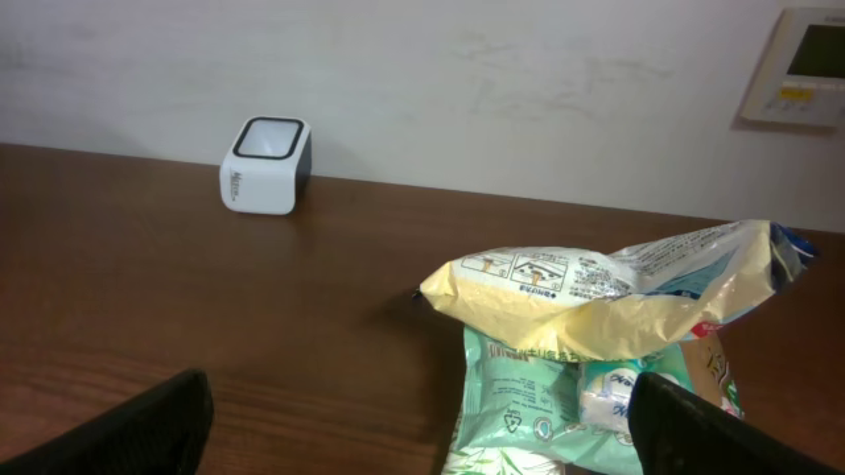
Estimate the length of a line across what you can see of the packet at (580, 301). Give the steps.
Actual span ≈ 17.0 cm
Edges: (452, 316), (795, 278)
Span in pixels = √((795 - 452)² + (316 - 278)²) = 345 px
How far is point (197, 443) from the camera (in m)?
0.09
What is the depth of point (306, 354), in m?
0.33
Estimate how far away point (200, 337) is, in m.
0.34
